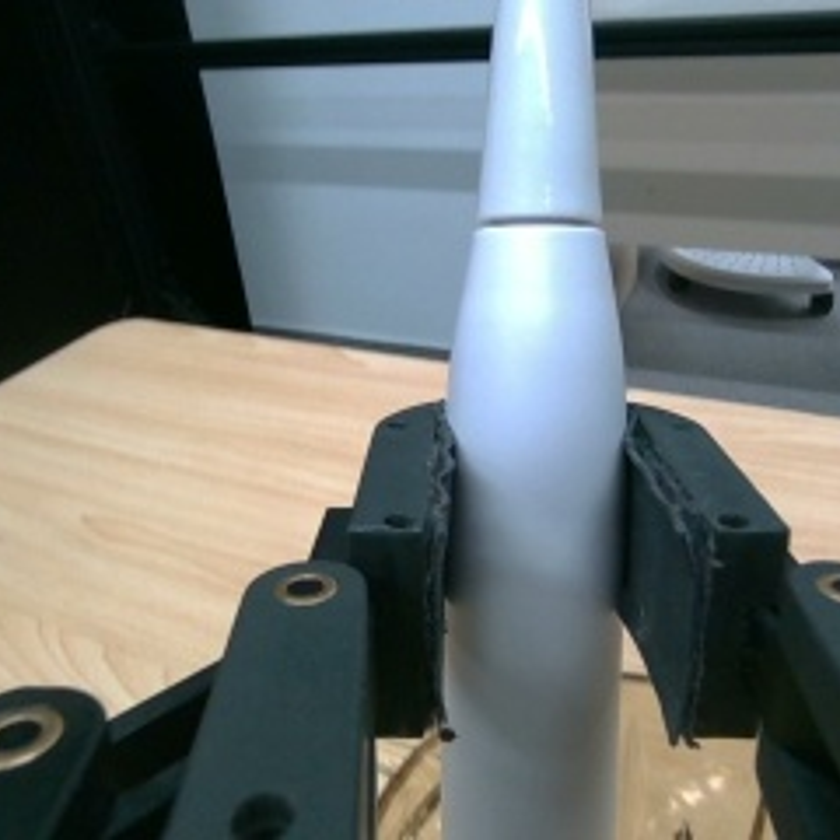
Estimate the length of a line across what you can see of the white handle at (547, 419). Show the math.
Real size ≈ 2.3 cm
Edge pixels: (449, 418), (624, 421)
Size in pixels = √((624 - 449)² + (421 - 418)²) = 175 px
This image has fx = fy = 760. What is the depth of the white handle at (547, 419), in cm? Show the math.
Distance = focal length × real size / size in pixels = 760 × 2.3 / 175 = 10.0 cm
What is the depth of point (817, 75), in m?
1.090
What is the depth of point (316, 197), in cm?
147.6
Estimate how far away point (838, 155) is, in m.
1.140
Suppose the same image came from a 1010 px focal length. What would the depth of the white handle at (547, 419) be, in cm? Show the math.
Distance = focal length × real size / size in pixels = 1010 × 2.3 / 175 = 13.3 cm
